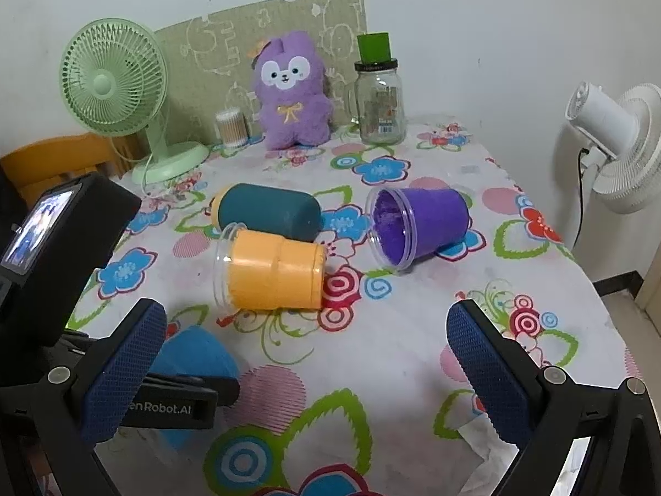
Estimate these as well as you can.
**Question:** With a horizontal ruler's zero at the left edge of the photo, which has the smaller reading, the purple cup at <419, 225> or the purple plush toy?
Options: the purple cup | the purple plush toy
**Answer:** the purple plush toy

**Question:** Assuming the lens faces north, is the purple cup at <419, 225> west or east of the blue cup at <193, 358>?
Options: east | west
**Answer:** east

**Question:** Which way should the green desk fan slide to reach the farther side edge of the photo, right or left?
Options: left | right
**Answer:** right

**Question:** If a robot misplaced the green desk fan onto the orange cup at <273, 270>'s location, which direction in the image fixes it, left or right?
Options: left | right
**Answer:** left

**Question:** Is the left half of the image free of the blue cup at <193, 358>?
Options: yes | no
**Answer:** no

